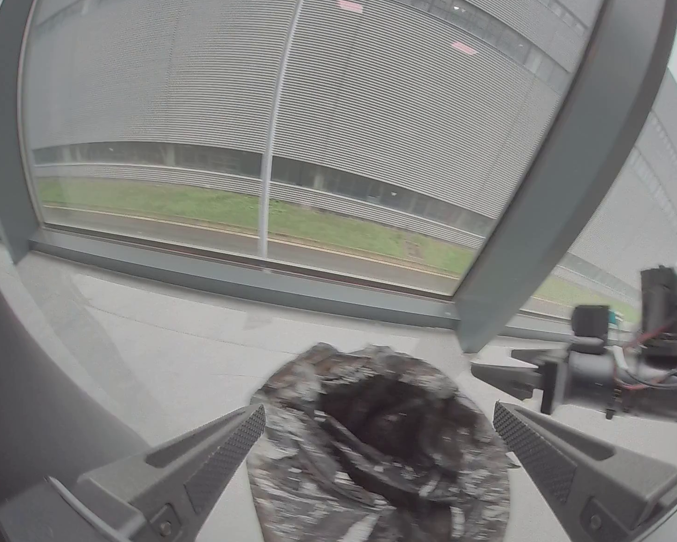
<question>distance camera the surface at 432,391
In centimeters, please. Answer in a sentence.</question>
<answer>The distance between the lens and the surface at 432,391 is 21.0 centimeters.</answer>
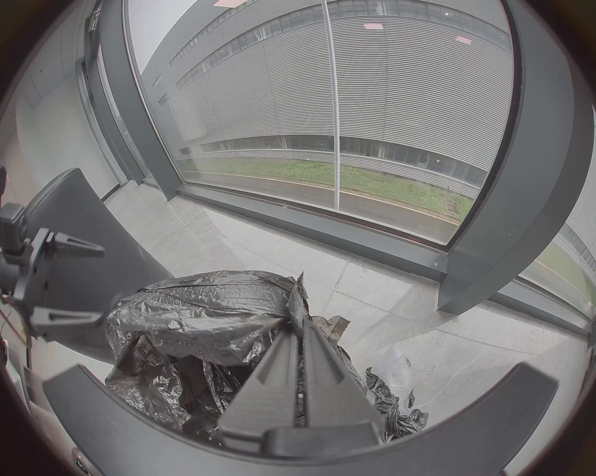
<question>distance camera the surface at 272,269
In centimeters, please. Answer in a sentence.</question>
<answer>The distance between the lens and the surface at 272,269 is 43.6 centimeters.</answer>
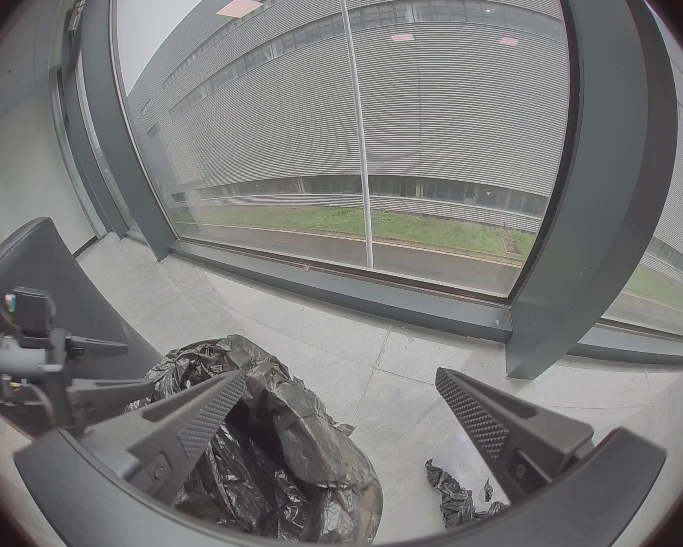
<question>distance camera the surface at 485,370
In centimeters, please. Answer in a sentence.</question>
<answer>The distance between the lens and the surface at 485,370 is 32.4 centimeters.</answer>
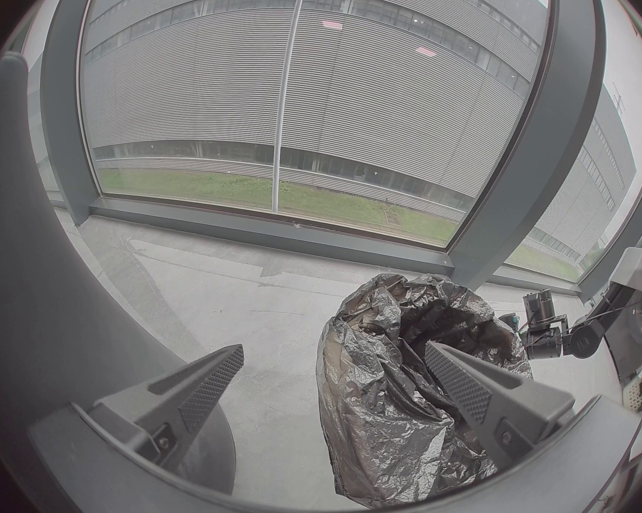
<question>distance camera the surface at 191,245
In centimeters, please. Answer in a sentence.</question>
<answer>The distance between the lens and the surface at 191,245 is 48.1 centimeters.</answer>
